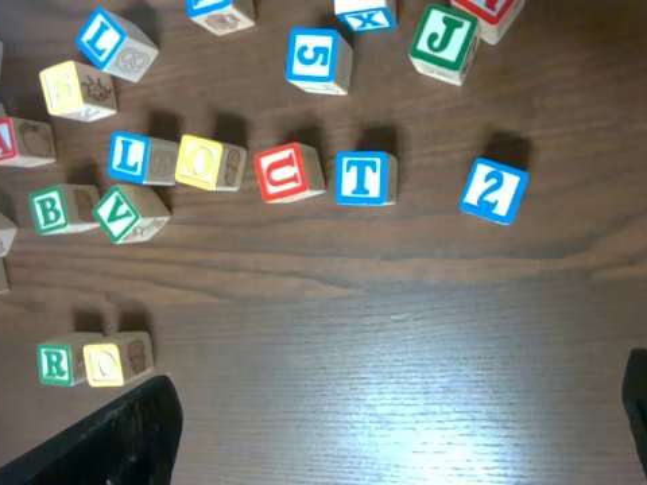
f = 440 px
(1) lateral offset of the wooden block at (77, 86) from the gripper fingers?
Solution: That's 20.8 cm left.
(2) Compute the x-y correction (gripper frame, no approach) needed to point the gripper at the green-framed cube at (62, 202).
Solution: The gripper should go 22.6 cm left and 2.9 cm down.
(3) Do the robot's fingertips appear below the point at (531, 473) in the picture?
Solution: No.
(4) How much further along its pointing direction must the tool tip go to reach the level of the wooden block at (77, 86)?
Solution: Roughly 23.3 cm.
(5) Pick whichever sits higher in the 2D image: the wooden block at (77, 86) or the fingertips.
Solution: The wooden block at (77, 86) is higher in the 2D image.
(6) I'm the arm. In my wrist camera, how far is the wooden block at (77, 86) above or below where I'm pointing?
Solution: Around 4.5 cm up, I think.
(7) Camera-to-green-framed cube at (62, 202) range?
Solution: It's 30.0 cm away.
